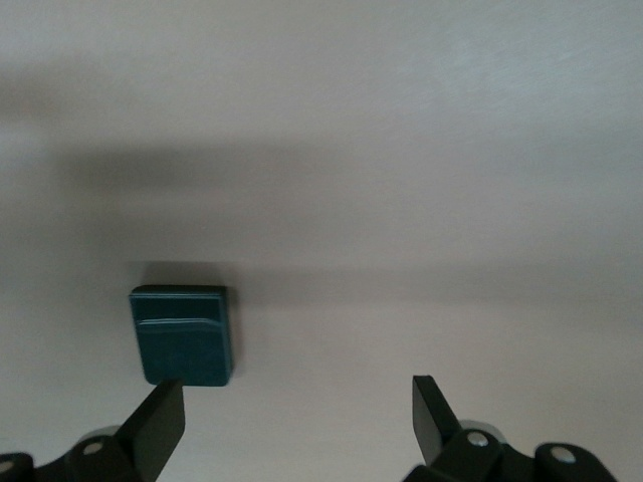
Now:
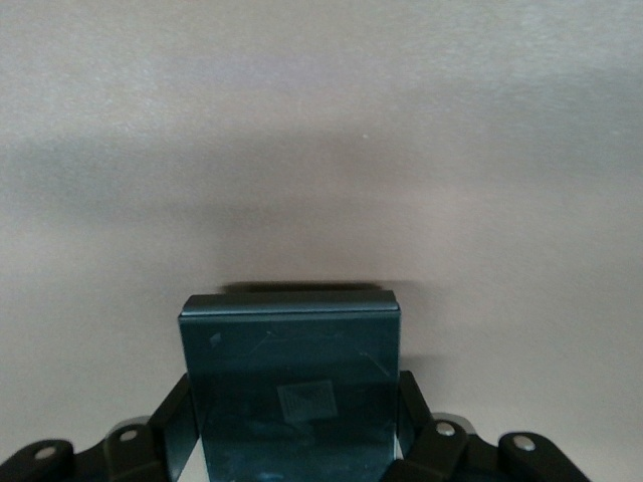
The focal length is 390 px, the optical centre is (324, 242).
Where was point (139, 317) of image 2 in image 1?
[97, 297]
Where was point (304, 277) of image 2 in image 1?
[177, 282]
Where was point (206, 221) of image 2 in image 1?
[132, 254]
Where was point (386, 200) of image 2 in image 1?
[212, 250]
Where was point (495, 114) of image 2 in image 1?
[256, 219]
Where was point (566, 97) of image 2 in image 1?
[284, 214]
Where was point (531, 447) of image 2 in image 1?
on the gripper
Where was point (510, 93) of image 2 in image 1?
[261, 211]
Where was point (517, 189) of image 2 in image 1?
[269, 250]
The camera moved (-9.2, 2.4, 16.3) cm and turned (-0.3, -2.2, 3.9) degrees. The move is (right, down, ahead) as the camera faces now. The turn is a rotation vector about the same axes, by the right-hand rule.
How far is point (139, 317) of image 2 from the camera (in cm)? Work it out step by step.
In image 1: (97, 297)
Lens distortion: small
With the camera's turn undone = (97, 297) rotated by (0.3, 2.2, -3.9) degrees = (121, 308)
Parallax in x = 121 − 139 = -18 px
Pixels from centre = 121 − 324 = -203 px
Depth = (focal length × move right − pixels from centre × move ahead) / parallax = (390 × (-9.2) − (-203) × 16.3) / (-18) = (-3588 − (-3308.9)) / (-18) = -279.1 / (-18) = 15.5 cm
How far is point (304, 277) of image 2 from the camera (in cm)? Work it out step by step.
In image 1: (177, 282)
Lens distortion: small
With the camera's turn undone = (177, 282) rotated by (0.3, 2.2, -3.9) degrees = (197, 289)
Parallax in x = 197 − 304 = -107 px
Pixels from centre = 197 − 324 = -127 px
Depth = (focal length × move right − pixels from centre × move ahead) / parallax = (390 × (-9.2) − (-127) × 16.3) / (-107) = (-3588 − (-2070.1)) / (-107) = -1517.9 / (-107) = 14.2 cm
